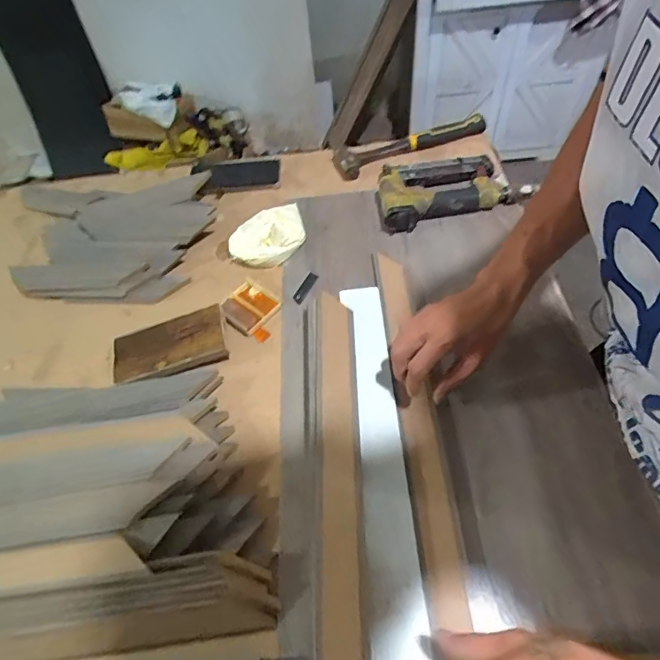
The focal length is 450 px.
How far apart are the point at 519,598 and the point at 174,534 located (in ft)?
1.065

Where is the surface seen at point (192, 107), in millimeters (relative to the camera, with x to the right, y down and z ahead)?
(-612, -988, 2002)

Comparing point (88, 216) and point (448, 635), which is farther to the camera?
point (88, 216)

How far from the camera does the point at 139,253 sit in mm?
690

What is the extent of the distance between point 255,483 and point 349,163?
1.807 feet

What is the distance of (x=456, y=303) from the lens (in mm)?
458

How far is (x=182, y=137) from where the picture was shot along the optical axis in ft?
6.451

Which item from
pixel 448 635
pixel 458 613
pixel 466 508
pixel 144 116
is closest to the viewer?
pixel 448 635

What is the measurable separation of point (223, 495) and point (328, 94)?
2.133 m

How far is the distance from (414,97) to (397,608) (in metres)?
1.903

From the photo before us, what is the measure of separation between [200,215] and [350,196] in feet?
0.816

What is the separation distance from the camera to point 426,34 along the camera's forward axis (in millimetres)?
1682

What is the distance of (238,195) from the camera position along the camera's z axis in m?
0.772

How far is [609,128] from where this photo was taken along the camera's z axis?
281mm

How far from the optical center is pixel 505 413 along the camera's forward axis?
0.506 metres

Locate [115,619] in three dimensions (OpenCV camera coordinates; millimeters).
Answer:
(-189, 256, 397)

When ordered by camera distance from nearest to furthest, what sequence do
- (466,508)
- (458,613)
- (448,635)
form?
(448,635) < (458,613) < (466,508)

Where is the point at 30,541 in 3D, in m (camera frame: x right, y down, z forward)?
(-0.281, 0.199, 0.422)

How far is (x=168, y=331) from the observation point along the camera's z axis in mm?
604

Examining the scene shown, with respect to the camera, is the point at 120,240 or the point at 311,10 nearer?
the point at 120,240

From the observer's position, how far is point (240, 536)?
0.449 metres

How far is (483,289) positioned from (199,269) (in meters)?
0.432

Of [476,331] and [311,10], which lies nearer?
[476,331]
